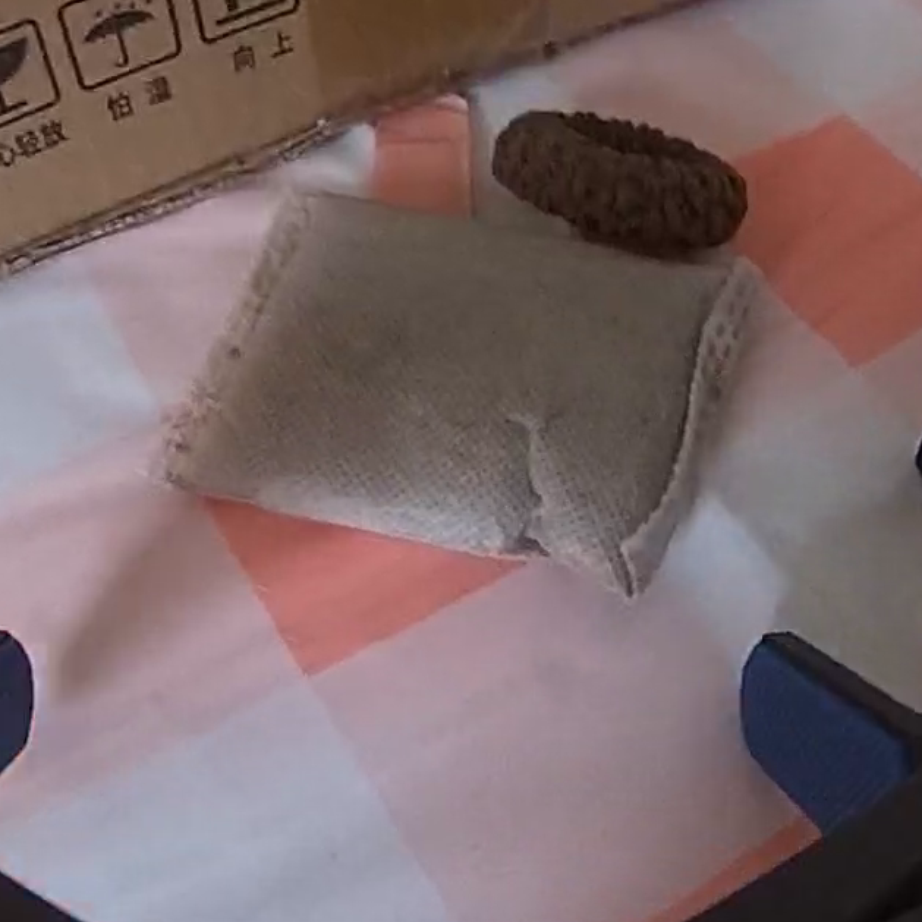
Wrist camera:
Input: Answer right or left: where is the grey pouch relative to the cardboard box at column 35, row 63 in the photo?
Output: Right.
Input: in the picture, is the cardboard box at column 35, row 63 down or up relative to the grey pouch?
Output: Up.
